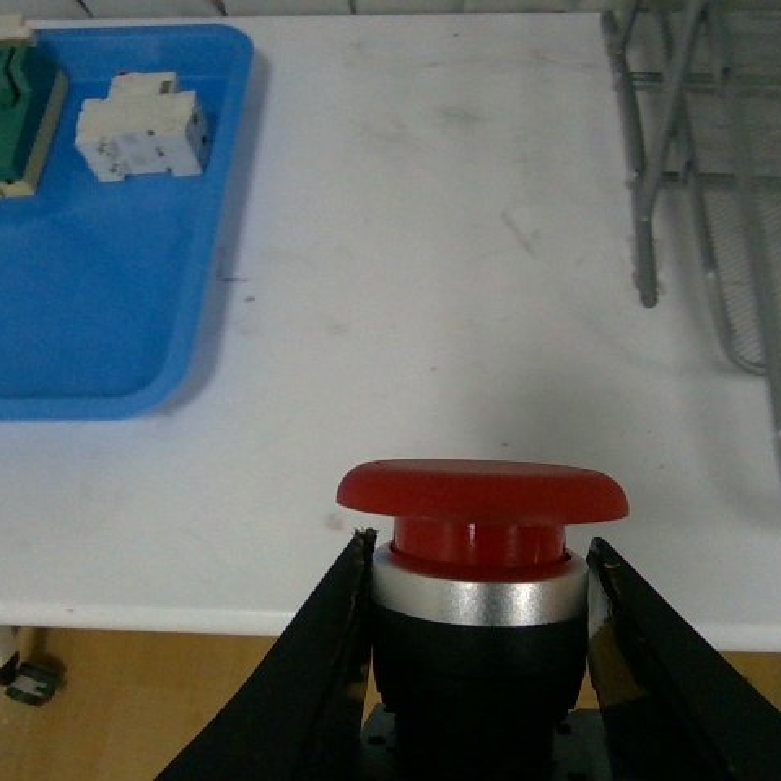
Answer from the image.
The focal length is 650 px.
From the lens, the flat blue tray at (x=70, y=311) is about 42.2 cm away.
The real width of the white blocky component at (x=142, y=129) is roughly 8.6 cm.
